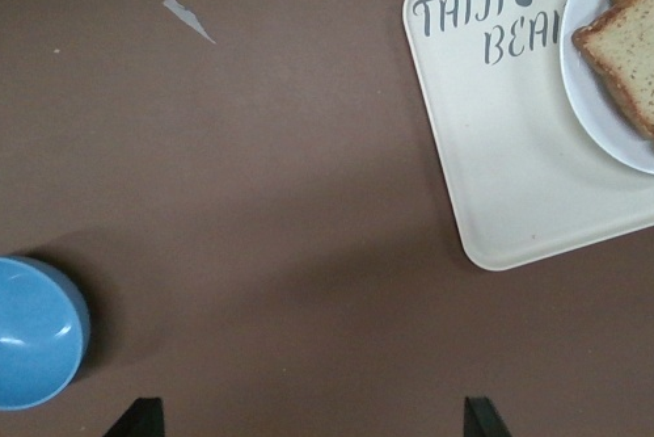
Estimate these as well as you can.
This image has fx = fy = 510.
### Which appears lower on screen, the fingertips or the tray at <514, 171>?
the fingertips

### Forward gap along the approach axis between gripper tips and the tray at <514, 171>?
29.8 centimeters

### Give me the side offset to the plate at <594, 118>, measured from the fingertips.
right: 21.6 centimeters

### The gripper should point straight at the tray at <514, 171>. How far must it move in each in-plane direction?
right: 15.9 centimeters / up: 7.6 centimeters

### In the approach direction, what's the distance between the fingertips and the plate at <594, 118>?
27.0 centimeters

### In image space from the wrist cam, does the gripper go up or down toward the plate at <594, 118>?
up

